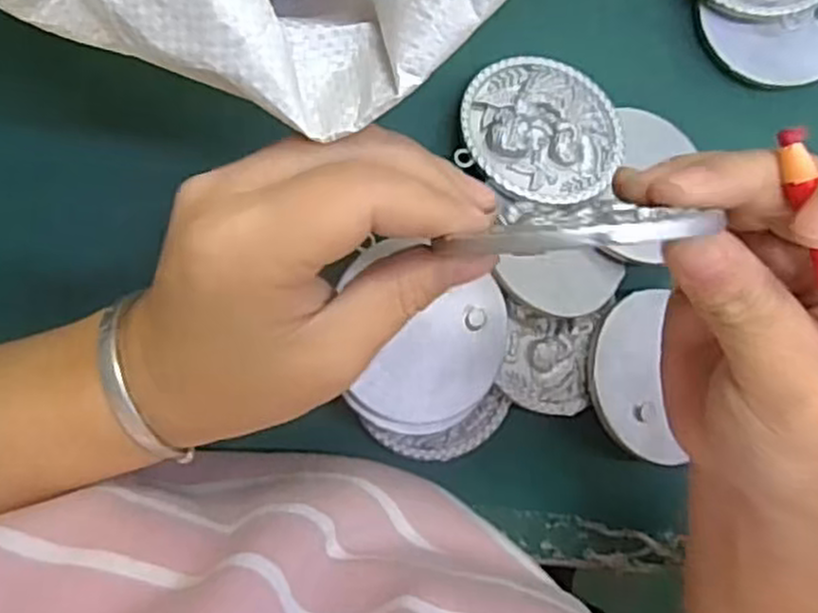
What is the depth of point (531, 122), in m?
0.332
